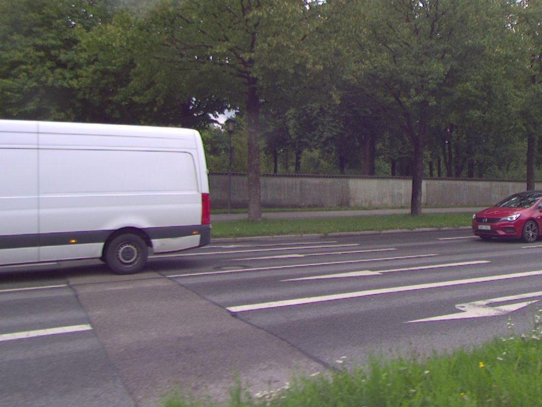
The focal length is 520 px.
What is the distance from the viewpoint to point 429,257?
1062cm

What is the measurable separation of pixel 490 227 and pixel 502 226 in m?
0.48

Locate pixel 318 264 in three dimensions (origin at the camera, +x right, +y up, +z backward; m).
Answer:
(0.92, -1.12, -9.91)

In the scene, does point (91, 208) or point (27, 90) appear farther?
point (27, 90)

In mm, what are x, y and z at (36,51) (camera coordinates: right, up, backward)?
(-9426, 5947, -21679)

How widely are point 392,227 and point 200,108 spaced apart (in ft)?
41.4

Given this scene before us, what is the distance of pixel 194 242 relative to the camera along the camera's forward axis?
9.97 meters

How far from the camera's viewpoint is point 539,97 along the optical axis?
2408cm

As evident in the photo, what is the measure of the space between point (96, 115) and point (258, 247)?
1715 cm

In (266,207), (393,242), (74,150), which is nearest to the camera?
(74,150)

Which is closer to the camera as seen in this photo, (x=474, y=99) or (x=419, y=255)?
(x=419, y=255)

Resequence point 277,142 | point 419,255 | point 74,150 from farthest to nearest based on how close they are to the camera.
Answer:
point 277,142 > point 419,255 > point 74,150

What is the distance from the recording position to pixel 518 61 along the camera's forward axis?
2124 centimetres

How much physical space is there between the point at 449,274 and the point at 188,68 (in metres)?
12.2

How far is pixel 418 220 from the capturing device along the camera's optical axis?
19.8 m

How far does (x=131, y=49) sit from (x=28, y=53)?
303 inches

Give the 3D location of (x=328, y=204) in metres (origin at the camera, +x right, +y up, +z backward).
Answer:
(3.19, -0.05, -28.08)

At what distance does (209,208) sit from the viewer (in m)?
10.1

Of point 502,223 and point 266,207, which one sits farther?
point 266,207

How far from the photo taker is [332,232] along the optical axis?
57.7 ft

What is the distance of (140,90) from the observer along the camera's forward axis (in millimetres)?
21517

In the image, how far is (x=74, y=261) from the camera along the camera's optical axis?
9.09 metres

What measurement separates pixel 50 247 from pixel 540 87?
21.5m
